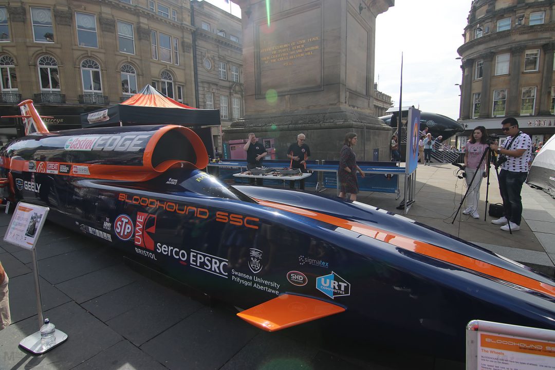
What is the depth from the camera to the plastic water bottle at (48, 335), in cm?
215.2
